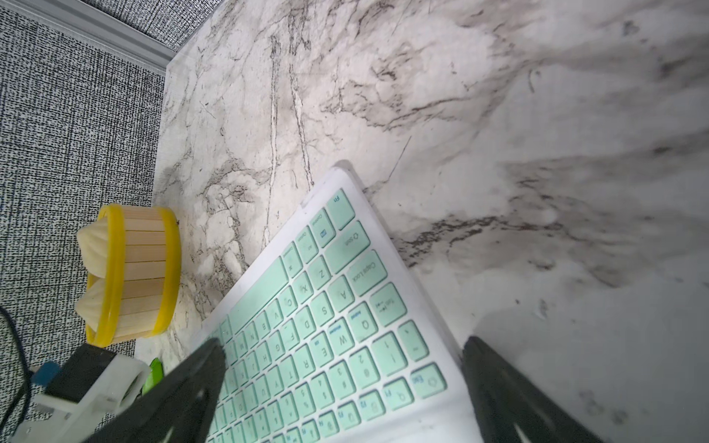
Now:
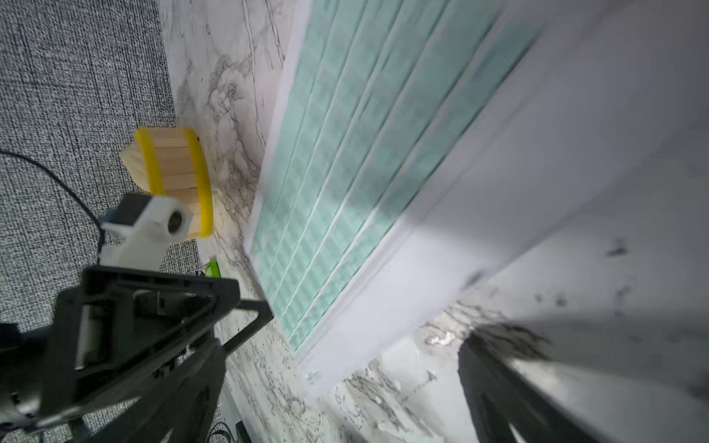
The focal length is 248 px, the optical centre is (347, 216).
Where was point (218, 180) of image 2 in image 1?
[194, 273]
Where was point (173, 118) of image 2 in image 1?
[147, 192]
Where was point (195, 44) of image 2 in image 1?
[201, 138]
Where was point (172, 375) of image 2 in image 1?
moved
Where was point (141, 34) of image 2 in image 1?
[136, 112]
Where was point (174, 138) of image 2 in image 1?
[150, 221]
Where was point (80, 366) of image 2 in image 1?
out of view
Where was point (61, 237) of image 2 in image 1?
out of view
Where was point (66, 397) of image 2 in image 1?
out of view
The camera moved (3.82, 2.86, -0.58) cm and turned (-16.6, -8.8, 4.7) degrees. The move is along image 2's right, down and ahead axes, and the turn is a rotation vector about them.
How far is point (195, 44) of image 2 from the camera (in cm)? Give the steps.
Same point in image 1: (201, 138)
Lens distortion: small, but non-square pixels can throw off triangulation
Depth ≈ 28.3 cm
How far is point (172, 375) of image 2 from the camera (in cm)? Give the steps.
Same point in image 1: it moved, so can't triangulate
Depth ≈ 7.4 cm
